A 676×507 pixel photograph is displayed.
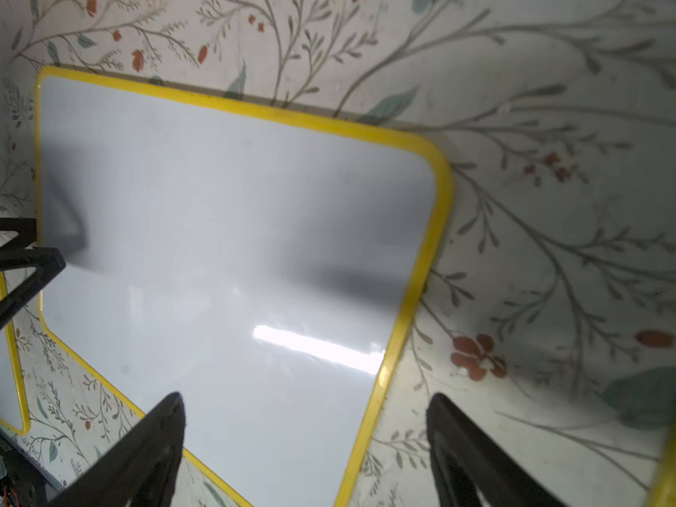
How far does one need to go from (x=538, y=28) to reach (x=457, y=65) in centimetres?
2.4

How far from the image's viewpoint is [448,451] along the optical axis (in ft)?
0.258

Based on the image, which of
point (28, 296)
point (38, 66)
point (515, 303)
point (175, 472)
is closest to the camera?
point (175, 472)

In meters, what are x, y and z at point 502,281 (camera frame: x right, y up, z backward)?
(0.059, -0.009, -0.111)

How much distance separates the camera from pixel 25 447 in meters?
0.297

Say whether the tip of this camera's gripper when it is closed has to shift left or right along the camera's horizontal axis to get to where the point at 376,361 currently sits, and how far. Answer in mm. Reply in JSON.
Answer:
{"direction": "right", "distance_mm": 26}

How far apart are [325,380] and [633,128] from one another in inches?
5.58

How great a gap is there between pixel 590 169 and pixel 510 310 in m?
0.049

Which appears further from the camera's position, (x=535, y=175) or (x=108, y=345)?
(x=108, y=345)

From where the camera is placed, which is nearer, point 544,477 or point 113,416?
point 544,477

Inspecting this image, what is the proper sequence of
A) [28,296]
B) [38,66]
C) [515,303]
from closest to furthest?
[515,303] → [28,296] → [38,66]

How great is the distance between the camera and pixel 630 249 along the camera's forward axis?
98 millimetres

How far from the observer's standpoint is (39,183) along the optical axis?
0.697 feet

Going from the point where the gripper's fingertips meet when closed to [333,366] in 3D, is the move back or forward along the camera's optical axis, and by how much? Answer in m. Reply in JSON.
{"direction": "forward", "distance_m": 0.044}

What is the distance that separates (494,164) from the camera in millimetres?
107

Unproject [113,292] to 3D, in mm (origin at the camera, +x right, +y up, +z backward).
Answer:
(-168, -27, -196)

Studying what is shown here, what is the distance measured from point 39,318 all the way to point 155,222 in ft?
0.632

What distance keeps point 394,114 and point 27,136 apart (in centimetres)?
30.2

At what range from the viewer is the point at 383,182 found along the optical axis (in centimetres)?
12.0

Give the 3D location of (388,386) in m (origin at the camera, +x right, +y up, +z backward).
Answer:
(0.022, -0.056, -0.132)

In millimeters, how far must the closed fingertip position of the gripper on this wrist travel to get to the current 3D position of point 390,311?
51

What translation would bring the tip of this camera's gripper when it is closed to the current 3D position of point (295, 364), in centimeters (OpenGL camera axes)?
(-1.4, -0.5, -5.2)

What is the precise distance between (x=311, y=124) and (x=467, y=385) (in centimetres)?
12.2

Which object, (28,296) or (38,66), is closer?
(28,296)

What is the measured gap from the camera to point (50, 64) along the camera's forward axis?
0.188m

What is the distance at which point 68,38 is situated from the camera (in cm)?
17.7

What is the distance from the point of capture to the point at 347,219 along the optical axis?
12.8cm
